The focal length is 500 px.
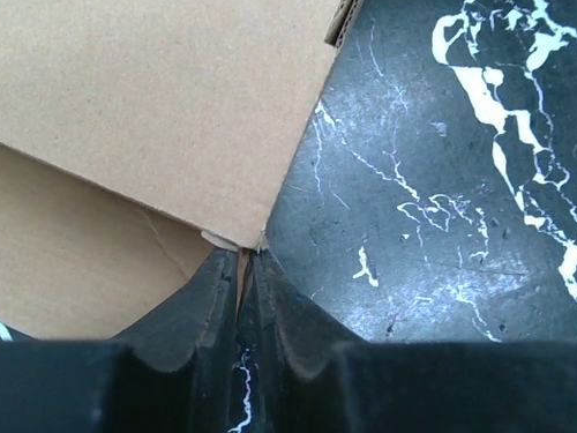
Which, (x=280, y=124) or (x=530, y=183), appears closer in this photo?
(x=280, y=124)

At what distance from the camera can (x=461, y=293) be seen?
20.1cm

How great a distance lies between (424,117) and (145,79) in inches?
4.55

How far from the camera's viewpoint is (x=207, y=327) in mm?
86

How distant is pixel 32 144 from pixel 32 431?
0.393ft

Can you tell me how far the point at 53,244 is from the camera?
173 mm

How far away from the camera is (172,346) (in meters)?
0.07

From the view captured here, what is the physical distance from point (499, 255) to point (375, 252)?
0.159ft

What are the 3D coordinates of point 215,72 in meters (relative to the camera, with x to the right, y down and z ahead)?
(-0.020, -0.039, 0.132)

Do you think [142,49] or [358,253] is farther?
[358,253]

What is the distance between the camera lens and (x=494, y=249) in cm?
20.2

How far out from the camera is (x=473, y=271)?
201mm

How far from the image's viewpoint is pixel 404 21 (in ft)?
0.66

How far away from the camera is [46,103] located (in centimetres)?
13.1

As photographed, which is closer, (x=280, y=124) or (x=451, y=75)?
(x=280, y=124)

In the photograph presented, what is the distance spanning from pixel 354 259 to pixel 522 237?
0.07 m

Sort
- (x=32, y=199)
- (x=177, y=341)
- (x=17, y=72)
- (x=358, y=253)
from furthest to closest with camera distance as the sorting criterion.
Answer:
1. (x=358, y=253)
2. (x=32, y=199)
3. (x=17, y=72)
4. (x=177, y=341)

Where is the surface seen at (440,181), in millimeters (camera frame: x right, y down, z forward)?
(60, -14, 201)

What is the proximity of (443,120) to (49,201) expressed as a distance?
154mm

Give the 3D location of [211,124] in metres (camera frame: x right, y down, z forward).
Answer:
(-0.021, -0.025, 0.132)

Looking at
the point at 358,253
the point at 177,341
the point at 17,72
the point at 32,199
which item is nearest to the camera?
the point at 177,341

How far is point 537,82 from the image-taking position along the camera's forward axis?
20.5 centimetres

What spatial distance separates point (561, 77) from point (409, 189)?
7.7cm
